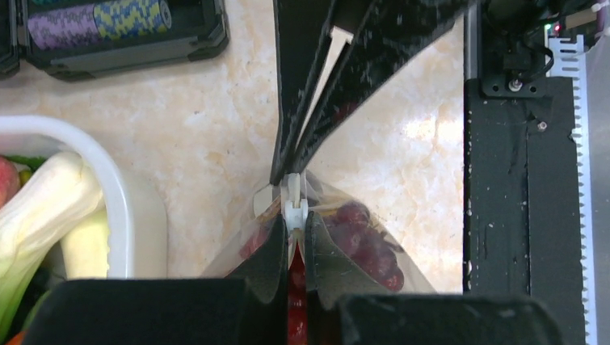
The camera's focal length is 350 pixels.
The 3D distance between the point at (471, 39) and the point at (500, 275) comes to 26.4 centimetres.
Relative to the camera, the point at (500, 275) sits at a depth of 36.7 centimetres.
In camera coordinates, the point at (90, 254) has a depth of 31.6 centimetres.
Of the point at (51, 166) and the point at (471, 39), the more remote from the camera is the point at (471, 39).
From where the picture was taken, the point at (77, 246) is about 31.7 centimetres away.
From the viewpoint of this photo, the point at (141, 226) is 29.2 centimetres away.
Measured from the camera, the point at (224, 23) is 36.7 centimetres away.
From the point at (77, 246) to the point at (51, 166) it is 8.2 centimetres.
